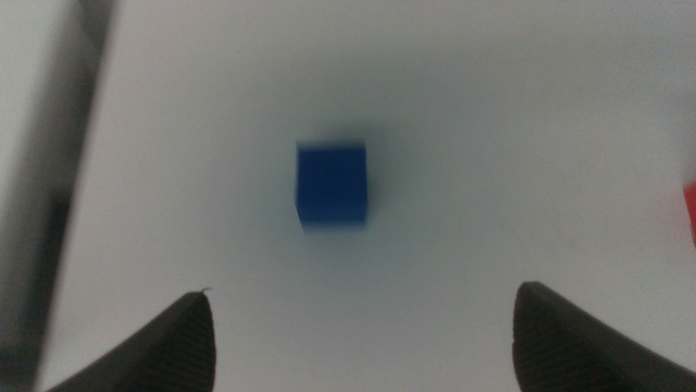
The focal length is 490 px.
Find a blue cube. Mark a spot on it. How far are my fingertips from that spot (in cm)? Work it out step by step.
Where the fingertips would meet: pixel (363, 324), depth ≈ 11.9 cm
Blue cube: pixel (332, 167), depth ≈ 33.1 cm
Forward = object depth - fingertip depth = 33.1 - 11.9 = 21.2 cm
Right of the fingertips ≈ -1.4 cm
Down from the fingertips ≈ -5.1 cm
Straight-line distance = √(forward² + right² + down²) = √(21.2² + (-1.4)² + (-5.1)²) = 21.8 cm
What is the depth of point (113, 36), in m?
0.445
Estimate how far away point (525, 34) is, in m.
0.439
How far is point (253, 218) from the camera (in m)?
0.378
